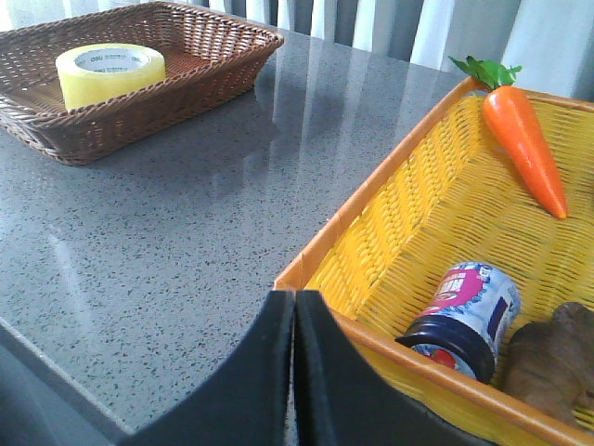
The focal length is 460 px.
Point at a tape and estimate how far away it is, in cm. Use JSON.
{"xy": [99, 65], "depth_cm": 53.5}
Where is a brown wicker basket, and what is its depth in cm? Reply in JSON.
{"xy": [232, 62], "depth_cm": 52.4}
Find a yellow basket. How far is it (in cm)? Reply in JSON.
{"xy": [446, 202], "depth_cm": 41.9}
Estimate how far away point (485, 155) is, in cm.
48.1
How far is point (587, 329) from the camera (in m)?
0.268
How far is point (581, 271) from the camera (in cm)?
36.0
